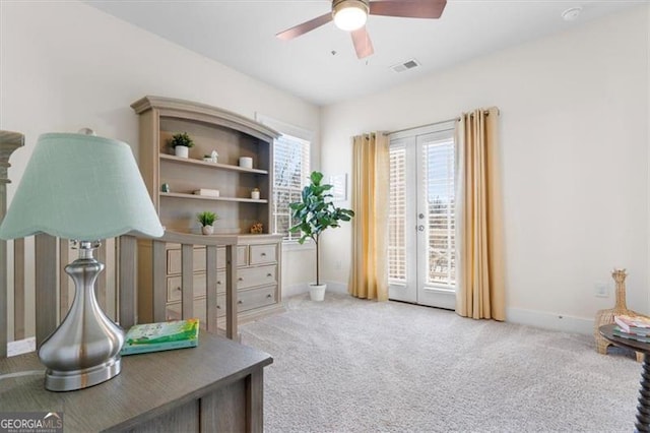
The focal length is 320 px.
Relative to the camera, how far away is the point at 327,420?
169 centimetres

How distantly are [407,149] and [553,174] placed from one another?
1.64 metres

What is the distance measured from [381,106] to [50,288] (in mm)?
4216

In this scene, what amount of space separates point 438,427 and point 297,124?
161 inches

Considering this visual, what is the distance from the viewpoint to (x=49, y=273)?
1.08 meters

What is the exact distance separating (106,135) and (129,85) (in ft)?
1.77

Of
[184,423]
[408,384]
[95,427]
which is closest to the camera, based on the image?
[95,427]

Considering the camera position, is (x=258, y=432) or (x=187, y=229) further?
(x=187, y=229)

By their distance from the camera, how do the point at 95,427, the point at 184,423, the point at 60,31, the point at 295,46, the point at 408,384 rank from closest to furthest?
the point at 95,427 < the point at 184,423 < the point at 408,384 < the point at 60,31 < the point at 295,46

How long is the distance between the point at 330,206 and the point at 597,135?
3089mm

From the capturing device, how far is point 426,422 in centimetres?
168

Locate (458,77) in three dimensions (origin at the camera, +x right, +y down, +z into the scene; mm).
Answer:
(1593, -1653, 3777)

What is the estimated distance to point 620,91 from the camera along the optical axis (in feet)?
9.30

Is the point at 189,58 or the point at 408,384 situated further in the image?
the point at 189,58

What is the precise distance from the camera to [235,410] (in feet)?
2.92

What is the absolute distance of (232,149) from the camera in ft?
12.6

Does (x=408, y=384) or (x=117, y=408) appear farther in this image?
(x=408, y=384)

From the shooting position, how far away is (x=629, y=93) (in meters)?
2.79

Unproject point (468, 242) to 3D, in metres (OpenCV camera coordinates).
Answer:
(1.61, 0.29, 3.55)

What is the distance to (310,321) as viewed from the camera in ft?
11.1

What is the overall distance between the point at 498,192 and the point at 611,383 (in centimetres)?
192

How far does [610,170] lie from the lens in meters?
2.87

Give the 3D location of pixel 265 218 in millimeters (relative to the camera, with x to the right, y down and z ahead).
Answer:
(-753, 19, 4012)
